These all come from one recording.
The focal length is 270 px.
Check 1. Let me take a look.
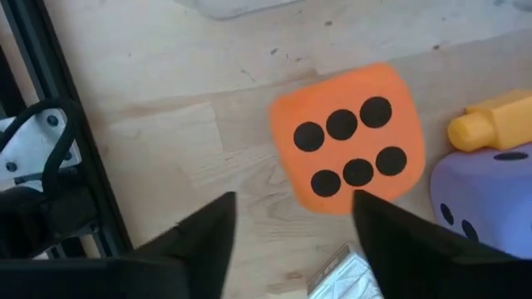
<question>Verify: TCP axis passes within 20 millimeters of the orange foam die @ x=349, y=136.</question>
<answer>No</answer>
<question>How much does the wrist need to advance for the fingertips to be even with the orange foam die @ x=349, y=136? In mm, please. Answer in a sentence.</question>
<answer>The gripper's remaining advance to be level with the orange foam die @ x=349, y=136 is 42 millimeters.</answer>
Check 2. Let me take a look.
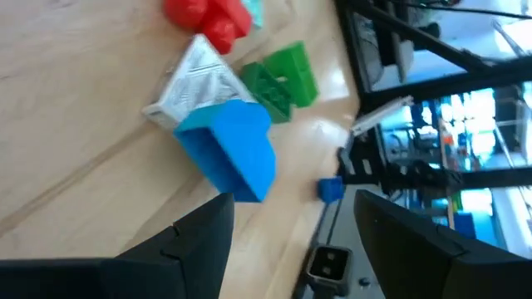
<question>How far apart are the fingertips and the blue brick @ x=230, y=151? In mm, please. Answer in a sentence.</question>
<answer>The Euclidean distance from the gripper fingertips to the blue brick @ x=230, y=151 is 54 millimeters.</answer>
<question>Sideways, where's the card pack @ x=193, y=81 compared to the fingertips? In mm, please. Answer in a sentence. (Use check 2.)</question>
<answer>Centering the tool tip on the card pack @ x=193, y=81 calls for a sideways translation of 59 millimeters to the left.</answer>
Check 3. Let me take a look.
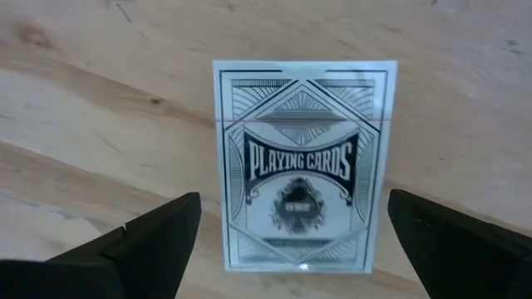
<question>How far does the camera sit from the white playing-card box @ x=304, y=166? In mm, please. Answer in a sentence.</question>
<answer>The camera is separated from the white playing-card box @ x=304, y=166 by 106 millimeters.</answer>
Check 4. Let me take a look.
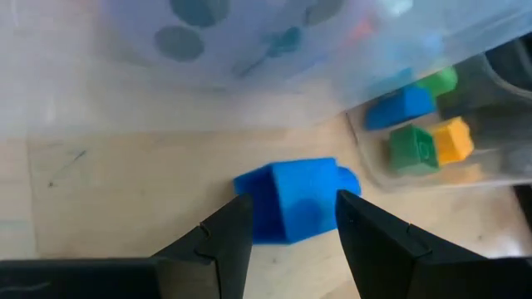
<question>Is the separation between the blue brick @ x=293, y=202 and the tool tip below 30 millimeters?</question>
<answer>Yes</answer>
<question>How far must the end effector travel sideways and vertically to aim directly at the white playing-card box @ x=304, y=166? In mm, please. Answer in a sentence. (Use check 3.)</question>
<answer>The in-plane displacement between the gripper axis and the white playing-card box @ x=304, y=166 amounts to 4 millimeters to the right and 14 millimeters up.</answer>
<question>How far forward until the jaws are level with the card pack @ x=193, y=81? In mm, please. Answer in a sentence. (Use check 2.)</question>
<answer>Moving straight along its axis, the tool tip reaches the level of the card pack @ x=193, y=81 after 82 millimeters.</answer>
